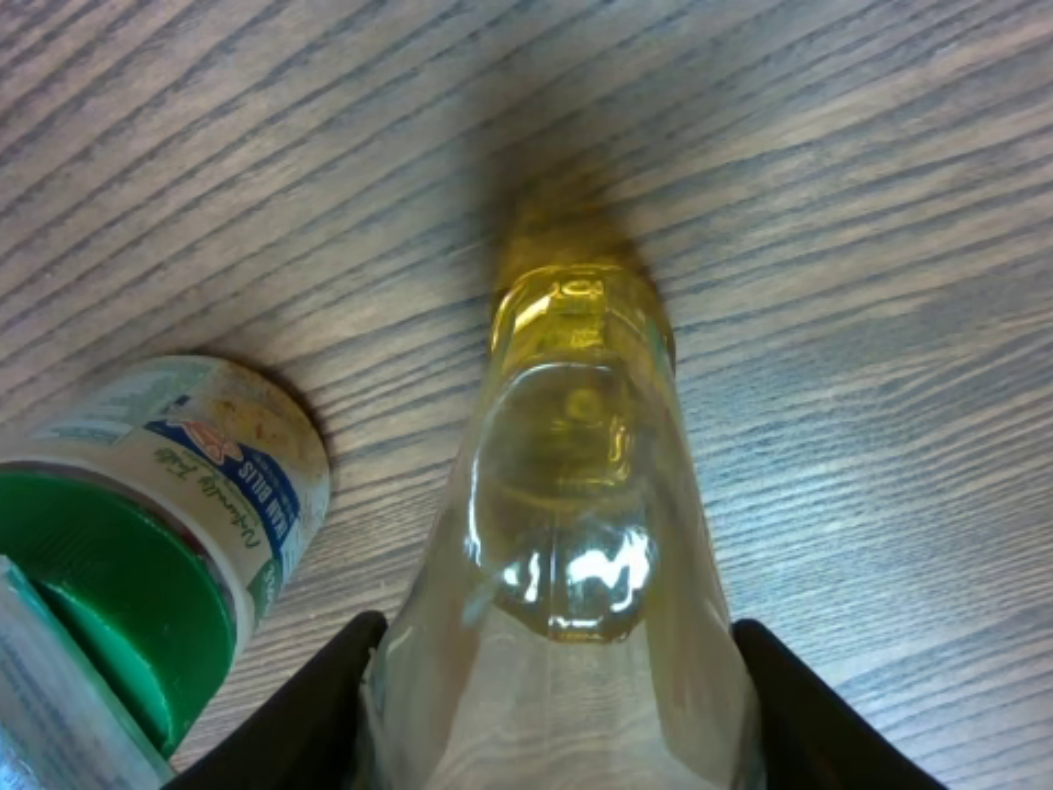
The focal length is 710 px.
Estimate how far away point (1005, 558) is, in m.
0.206
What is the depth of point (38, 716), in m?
0.108
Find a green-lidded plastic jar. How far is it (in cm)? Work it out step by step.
Position in the image: (150, 505)
Edges: (23, 441), (271, 603)
Apparent size = √((271 - 23)² + (603 - 441)²) = 296 px
Physical size ≈ 5.8 cm
Depth = focal length × physical size / apparent size = 710 × 5.8 / 296 = 13.9 cm
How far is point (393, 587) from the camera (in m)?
0.219
